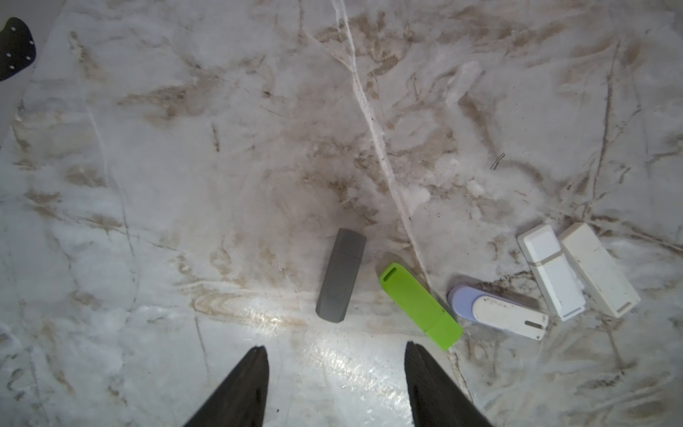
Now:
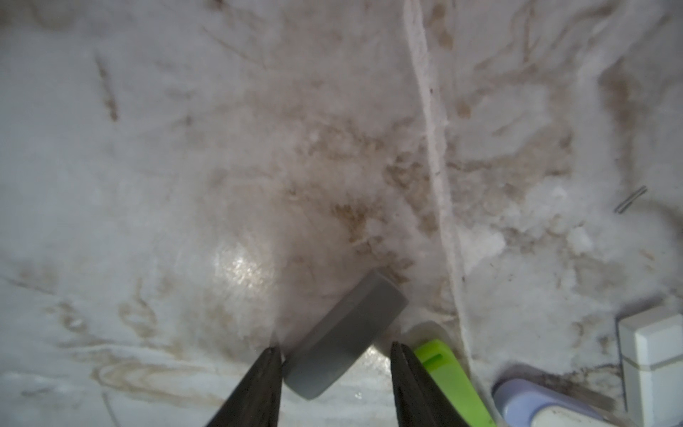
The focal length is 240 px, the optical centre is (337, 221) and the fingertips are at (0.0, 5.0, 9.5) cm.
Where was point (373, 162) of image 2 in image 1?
[347, 157]
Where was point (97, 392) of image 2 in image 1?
[192, 317]
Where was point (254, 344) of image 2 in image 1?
[288, 273]
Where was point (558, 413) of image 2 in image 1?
[487, 300]
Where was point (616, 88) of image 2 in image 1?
[468, 105]
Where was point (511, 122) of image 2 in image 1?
[417, 128]
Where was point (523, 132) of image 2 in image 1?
[425, 132]
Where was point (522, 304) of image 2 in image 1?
[451, 231]
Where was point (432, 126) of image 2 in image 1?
[375, 135]
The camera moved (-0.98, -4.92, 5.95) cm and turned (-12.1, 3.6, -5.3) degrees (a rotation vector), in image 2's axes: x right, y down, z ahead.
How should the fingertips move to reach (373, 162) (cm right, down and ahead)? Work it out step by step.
Match in image 1: (347, 157)
Lens distortion: small, but non-square pixels can throw off triangulation
Depth by eye ~ 7.9 cm
Right of the camera = (x - centre x) * depth / focal length = (373 - 337) * 7.9 / 240 = 1.2 cm
Down from the camera = (y - centre y) * depth / focal length = (162 - 221) * 7.9 / 240 = -1.9 cm
Offset = (right, down, depth) - fingertips = (1.2, -1.9, 7.9) - (0.0, 5.0, 9.5) = (1.2, -6.9, -1.6) cm
If I closed now, would that point be between the fingertips? no
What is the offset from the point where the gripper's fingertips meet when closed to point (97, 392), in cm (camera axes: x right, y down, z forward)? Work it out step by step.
Match in image 1: (192, 317)
Lens distortion: small
Corrected for the turn = (192, 317) rotated by (12.1, -3.6, 5.3) degrees = (173, 251)
Parallax in y = 251 - 392 = -141 px
Pixels from centre = 251 - 221 = 30 px
Depth = (focal length * move down - pixels from centre * move ahead) / parallax = (240 * (-4.92) - 30 * 5.95) / (-141) = (-1180.8 - 178.5) / (-141) = -1359.3 / (-141) = 9.6 cm
Right of the camera ~ -9.6 cm
Down from the camera ~ 6.5 cm
Offset = (right, down, depth) - fingertips = (-9.6, 6.5, 9.6) - (0.0, 5.0, 9.5) = (-9.6, 1.5, 0.1) cm
If I closed now, would that point be between the fingertips? no
